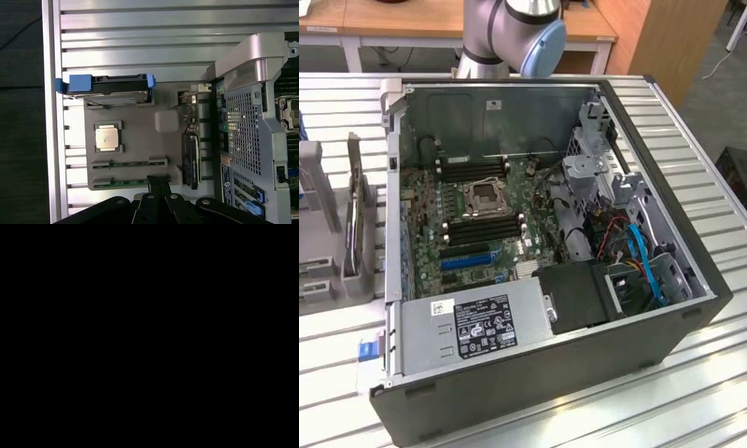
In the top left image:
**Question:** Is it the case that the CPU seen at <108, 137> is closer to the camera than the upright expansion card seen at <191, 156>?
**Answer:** no

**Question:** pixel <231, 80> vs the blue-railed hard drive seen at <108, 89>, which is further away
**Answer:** pixel <231, 80>

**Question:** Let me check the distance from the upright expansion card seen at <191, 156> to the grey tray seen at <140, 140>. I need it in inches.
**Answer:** 4.4

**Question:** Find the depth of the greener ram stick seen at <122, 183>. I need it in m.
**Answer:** 0.355

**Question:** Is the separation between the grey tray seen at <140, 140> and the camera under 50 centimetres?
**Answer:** yes

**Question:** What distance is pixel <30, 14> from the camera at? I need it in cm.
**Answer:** 124.3

